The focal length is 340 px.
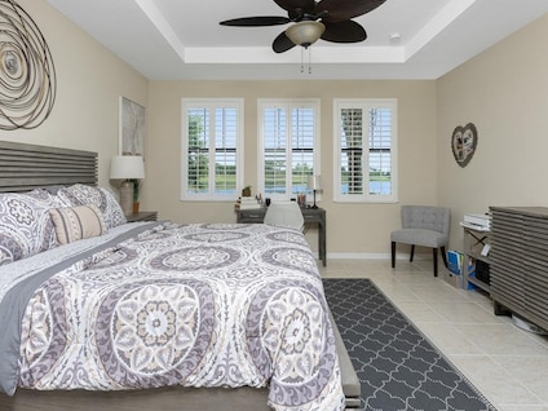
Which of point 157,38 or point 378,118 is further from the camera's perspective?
point 378,118

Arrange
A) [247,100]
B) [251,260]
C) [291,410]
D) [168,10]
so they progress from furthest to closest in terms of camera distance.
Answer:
1. [247,100]
2. [168,10]
3. [251,260]
4. [291,410]

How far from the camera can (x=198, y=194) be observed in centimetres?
519

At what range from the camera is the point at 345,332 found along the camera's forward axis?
2.80 metres

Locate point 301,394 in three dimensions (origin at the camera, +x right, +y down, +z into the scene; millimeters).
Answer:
(95, 682, 1289)

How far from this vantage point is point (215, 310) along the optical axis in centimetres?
138

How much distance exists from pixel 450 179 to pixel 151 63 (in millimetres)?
4327

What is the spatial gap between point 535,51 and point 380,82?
2.16 meters

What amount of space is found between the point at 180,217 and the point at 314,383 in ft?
13.9

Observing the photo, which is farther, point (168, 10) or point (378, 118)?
point (378, 118)

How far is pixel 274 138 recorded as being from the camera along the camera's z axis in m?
5.17

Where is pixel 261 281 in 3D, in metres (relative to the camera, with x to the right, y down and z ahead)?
(-0.06, 0.32, 1.49)

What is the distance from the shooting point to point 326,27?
8.37 ft

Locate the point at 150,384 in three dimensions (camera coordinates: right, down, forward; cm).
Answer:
(-49, 69, 135)

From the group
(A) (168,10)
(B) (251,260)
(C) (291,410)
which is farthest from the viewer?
(A) (168,10)

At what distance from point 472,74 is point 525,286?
2686 millimetres

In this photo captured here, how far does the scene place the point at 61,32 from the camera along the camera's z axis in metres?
2.81

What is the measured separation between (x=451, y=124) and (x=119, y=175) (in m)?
4.37

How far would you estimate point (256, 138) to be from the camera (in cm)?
514

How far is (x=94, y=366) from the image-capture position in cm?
134

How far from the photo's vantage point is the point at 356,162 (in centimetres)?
525

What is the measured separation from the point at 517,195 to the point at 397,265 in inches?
72.9
